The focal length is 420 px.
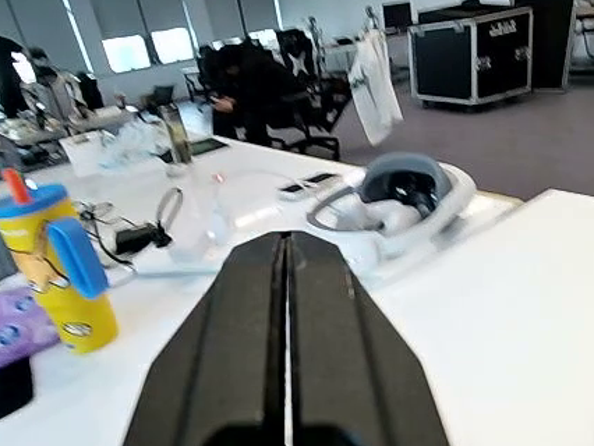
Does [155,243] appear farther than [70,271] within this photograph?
Yes

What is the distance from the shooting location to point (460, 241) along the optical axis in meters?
0.60

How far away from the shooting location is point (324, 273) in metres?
0.08

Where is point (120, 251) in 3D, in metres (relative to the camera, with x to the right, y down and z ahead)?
(-0.319, 0.052, 0.751)

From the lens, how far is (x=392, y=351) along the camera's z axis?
0.06 m

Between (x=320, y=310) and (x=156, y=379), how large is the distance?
0.03 metres

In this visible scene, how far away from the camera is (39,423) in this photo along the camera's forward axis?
0.42m

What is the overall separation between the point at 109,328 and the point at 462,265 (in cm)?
45.3

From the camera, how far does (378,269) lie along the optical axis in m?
0.57

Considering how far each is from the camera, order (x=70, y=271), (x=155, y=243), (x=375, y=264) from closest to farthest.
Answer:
(x=70, y=271), (x=375, y=264), (x=155, y=243)

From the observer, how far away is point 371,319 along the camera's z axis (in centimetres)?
6.8

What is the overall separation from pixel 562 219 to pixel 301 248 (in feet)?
2.07

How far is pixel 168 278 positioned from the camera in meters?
0.65

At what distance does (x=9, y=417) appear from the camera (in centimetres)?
43.6

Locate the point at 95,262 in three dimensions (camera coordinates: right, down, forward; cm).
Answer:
(-21.9, 4.3, 45.2)

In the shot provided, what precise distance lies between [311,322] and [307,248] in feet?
0.07

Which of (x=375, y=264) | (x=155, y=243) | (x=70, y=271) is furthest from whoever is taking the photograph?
(x=155, y=243)

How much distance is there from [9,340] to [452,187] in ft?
2.04

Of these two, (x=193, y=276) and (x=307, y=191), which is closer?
(x=193, y=276)

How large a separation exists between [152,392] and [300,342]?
0.072 ft

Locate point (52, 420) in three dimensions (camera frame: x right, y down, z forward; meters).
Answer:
(-0.248, 0.200, 0.423)

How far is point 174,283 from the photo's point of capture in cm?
63.3
